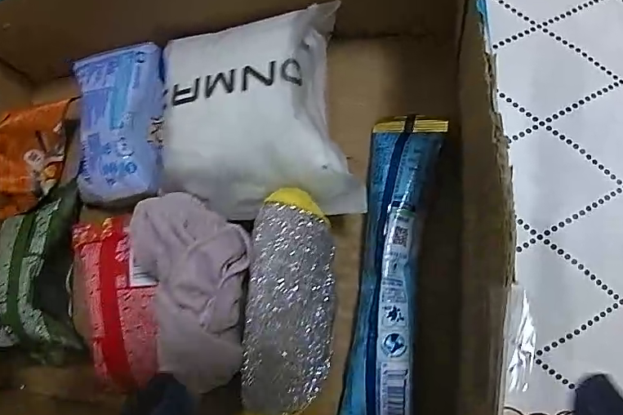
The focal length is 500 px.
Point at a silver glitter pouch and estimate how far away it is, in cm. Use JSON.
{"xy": [289, 314], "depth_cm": 23.1}
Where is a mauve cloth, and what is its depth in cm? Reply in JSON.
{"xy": [195, 281], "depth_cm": 22.7}
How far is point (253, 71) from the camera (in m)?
0.23
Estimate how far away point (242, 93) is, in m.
0.23
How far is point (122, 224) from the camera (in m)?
0.27
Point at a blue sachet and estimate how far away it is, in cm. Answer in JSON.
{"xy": [395, 273], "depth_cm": 24.9}
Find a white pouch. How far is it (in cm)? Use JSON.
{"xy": [244, 118], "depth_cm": 23.1}
